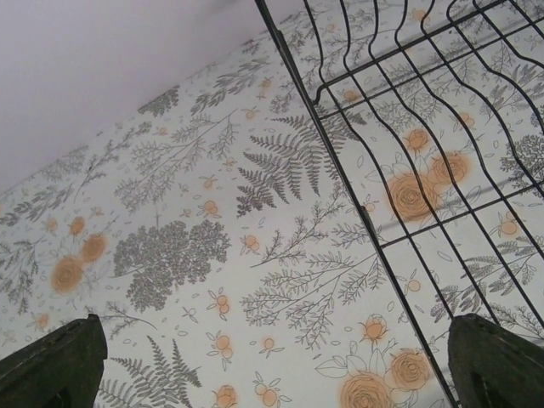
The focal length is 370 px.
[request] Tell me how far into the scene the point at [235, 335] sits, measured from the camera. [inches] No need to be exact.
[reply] 13 inches
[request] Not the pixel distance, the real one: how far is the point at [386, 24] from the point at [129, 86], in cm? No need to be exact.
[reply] 29 centimeters
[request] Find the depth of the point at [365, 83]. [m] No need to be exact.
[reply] 0.38 meters
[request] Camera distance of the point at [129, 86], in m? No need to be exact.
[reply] 0.42 meters
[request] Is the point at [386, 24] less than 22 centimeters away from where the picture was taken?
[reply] nope
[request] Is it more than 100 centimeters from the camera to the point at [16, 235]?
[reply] nope
